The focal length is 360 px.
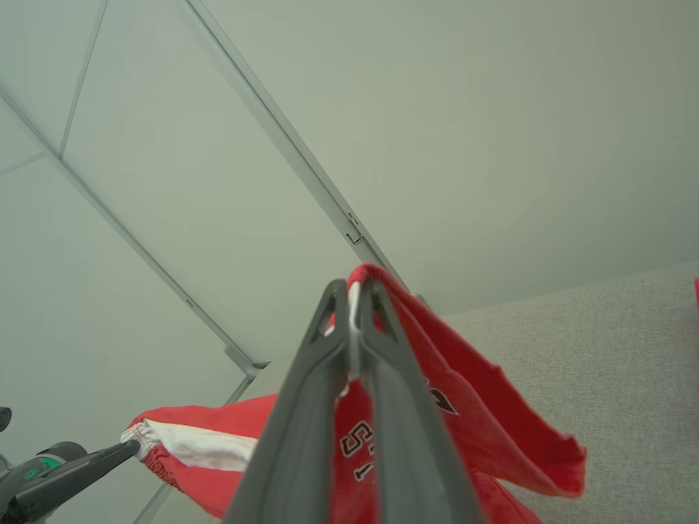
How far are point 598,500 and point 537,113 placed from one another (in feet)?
1.645

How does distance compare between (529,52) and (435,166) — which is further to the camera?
(435,166)

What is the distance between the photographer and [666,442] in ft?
0.752

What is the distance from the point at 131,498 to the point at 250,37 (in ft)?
4.239

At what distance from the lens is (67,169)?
110.7cm

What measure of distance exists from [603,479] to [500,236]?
0.509 metres

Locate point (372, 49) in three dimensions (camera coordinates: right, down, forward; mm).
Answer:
(37, -339, 568)

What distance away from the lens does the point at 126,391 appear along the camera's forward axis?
108.6 centimetres

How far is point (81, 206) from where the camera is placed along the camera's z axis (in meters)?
1.099

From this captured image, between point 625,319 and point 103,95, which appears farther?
point 103,95

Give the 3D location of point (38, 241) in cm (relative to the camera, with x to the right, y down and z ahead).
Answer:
(-90.8, -6.0, 100.3)

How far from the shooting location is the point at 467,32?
51.5 centimetres

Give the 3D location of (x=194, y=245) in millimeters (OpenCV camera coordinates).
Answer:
(-475, -50, 1091)

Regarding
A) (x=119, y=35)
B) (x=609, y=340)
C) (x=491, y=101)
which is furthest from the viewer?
(x=119, y=35)

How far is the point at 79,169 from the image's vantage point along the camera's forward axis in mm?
1082

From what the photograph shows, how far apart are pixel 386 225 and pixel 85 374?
98.2 centimetres

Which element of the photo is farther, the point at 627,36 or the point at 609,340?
the point at 627,36

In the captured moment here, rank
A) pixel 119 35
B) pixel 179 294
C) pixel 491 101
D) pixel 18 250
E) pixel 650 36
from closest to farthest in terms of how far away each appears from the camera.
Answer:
1. pixel 650 36
2. pixel 491 101
3. pixel 119 35
4. pixel 18 250
5. pixel 179 294

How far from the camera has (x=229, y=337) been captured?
1373mm

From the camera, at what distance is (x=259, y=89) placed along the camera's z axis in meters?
0.685

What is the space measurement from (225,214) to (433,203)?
550 mm

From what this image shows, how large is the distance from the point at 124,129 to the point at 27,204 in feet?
1.362

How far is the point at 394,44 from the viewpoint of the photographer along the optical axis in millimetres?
552
